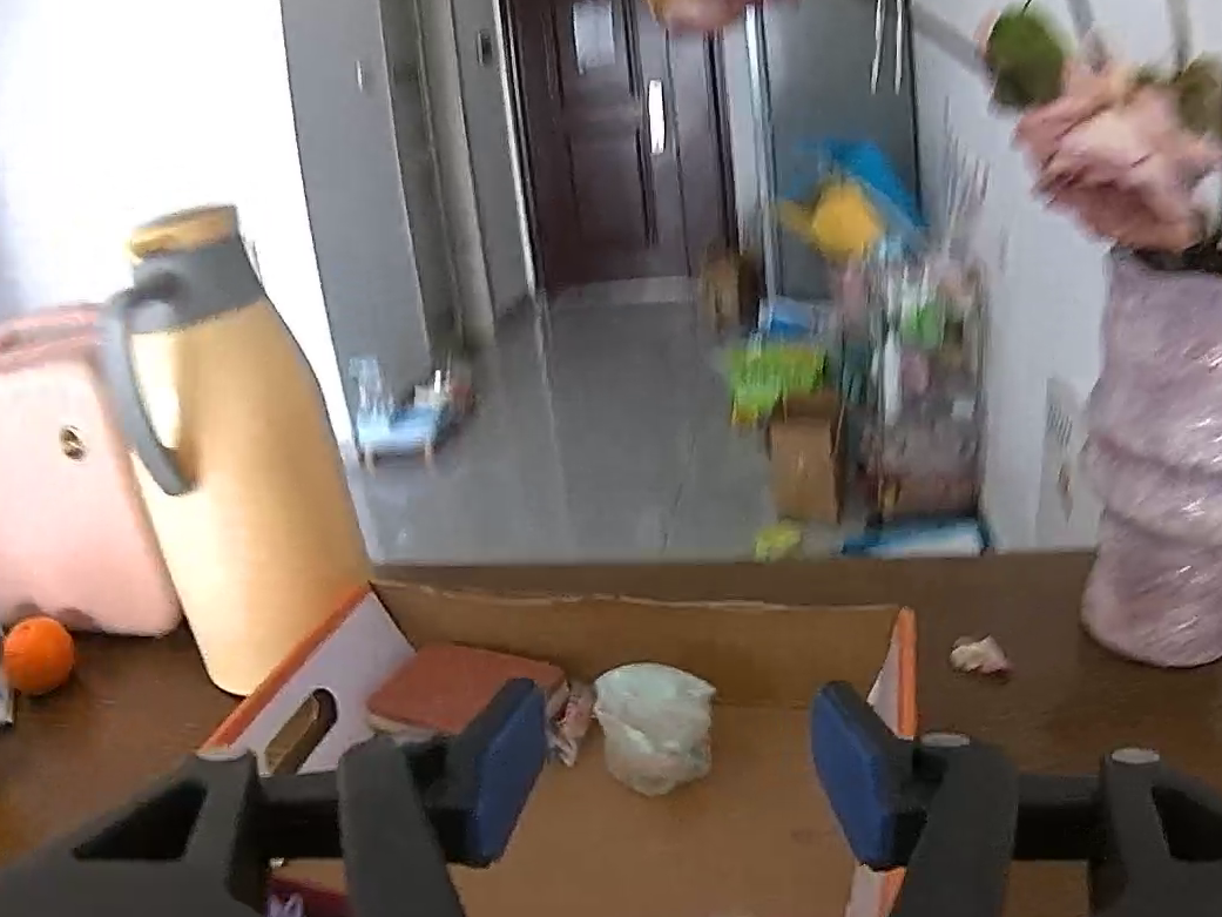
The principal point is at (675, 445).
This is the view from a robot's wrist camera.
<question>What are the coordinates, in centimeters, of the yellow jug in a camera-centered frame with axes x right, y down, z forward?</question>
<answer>(-26.0, -1.9, 47.0)</answer>
